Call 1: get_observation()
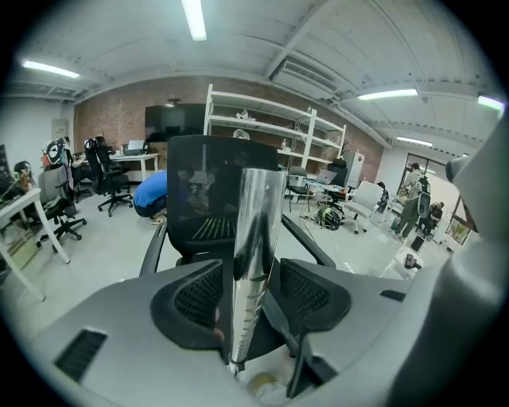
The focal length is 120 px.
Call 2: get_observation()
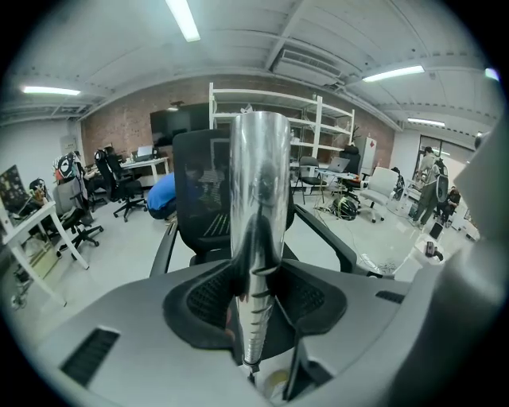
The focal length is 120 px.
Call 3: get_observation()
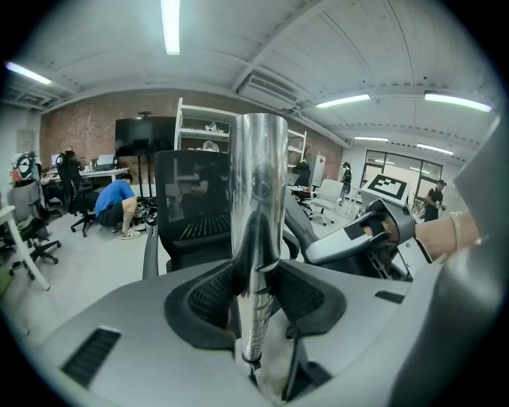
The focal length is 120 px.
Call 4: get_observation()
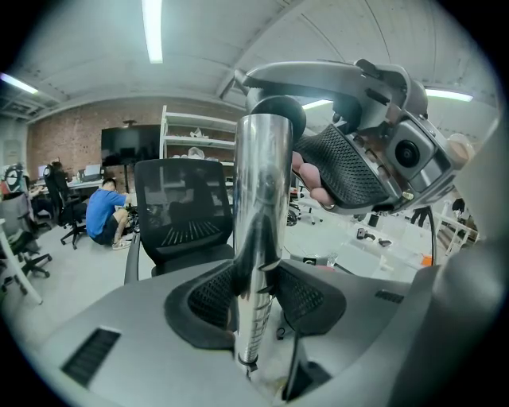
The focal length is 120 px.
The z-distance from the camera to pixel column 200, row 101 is 241 centimeters.
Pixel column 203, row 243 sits 69 centimeters from the camera.
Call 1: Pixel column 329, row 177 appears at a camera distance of 158 centimeters.
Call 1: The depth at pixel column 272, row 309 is 36 centimeters.
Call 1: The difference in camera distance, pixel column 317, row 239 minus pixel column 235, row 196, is 103 centimeters.
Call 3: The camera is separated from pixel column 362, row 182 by 521 centimeters.
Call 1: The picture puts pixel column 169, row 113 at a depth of 175 centimeters.
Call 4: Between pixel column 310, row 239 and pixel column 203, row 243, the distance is 173 centimeters.
